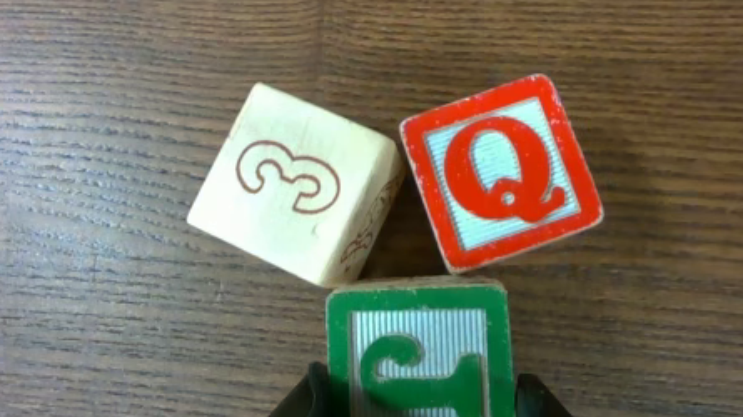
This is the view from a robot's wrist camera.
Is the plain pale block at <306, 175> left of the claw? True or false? True.
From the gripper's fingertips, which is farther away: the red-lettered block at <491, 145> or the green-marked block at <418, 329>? The red-lettered block.
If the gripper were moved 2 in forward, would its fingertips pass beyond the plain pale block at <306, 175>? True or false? True.
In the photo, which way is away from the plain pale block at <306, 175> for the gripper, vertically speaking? Down.
